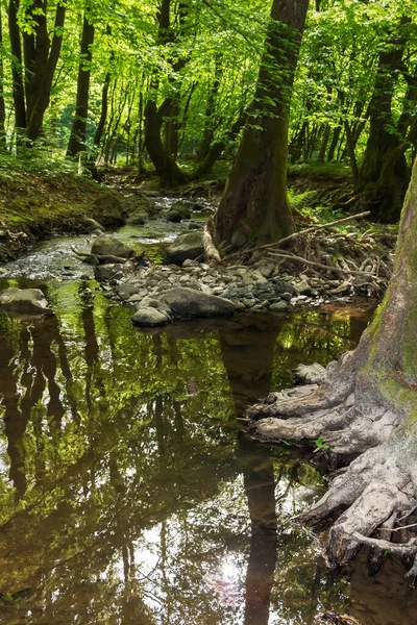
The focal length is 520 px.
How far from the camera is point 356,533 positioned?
3160 mm

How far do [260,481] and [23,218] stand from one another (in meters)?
10.3

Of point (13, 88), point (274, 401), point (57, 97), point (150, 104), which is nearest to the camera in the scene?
point (274, 401)

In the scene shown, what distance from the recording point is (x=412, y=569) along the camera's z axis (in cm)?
309

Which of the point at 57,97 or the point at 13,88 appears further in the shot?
the point at 57,97

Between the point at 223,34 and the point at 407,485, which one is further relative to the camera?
the point at 223,34

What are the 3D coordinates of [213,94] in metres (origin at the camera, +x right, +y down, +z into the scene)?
(0.22, -10.25, 24.33)

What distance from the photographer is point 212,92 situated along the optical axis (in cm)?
2419

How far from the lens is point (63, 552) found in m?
3.15

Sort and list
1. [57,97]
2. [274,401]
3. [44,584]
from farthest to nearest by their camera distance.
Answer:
1. [57,97]
2. [274,401]
3. [44,584]

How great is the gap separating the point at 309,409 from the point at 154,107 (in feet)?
64.1

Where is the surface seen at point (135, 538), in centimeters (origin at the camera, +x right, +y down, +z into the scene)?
(-47, 145, 333)

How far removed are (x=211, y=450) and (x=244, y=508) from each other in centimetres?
81

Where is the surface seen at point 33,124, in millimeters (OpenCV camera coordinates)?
(-5488, -5914, 16297)

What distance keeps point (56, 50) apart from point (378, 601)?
58.5 ft

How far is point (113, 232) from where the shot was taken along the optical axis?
49.1 ft

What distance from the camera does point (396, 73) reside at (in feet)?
55.2

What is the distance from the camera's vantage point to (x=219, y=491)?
3.91 meters

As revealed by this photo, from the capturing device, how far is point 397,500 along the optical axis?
3.36m

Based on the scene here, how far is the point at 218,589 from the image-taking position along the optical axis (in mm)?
2967

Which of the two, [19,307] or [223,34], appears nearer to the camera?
[19,307]

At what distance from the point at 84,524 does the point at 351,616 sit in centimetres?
172

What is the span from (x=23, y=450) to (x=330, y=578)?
100 inches
